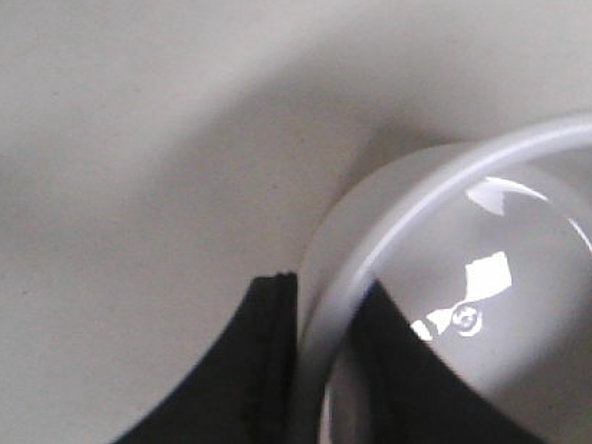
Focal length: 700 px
| range to point column 308, row 434 | 9.9cm |
| depth of point column 240, row 384 | 8.6cm |
| point column 117, row 211 distance from viewpoint | 17.8cm |
| viewer distance to point column 273, row 163 | 18.5cm |
| point column 354, row 427-to-point column 17, row 88 depth gap | 7.5cm |
